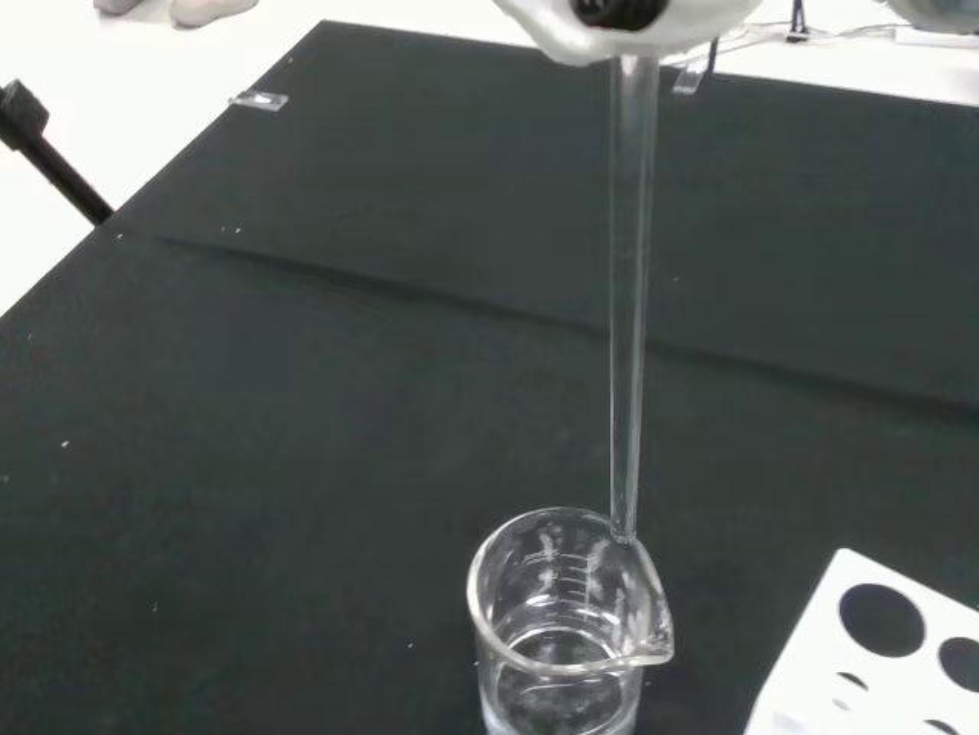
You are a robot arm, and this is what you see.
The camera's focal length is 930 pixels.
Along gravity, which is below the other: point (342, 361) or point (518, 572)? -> Point (342, 361).
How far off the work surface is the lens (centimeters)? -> 39.4 cm.
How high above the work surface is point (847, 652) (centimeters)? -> 9.0 cm.
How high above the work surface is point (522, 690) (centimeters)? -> 7.4 cm.
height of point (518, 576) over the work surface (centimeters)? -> 6.7 cm.
